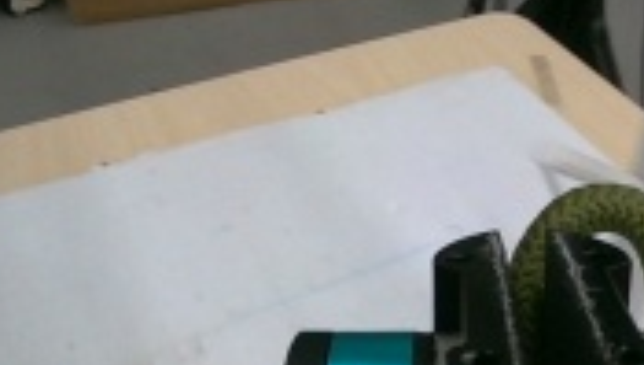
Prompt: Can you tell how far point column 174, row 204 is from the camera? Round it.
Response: 43 centimeters

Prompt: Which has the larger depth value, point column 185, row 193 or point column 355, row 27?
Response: point column 355, row 27

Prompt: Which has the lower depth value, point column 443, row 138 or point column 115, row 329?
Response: point column 115, row 329

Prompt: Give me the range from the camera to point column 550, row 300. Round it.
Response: 9 centimeters

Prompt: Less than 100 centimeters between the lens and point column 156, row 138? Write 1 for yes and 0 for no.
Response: 1

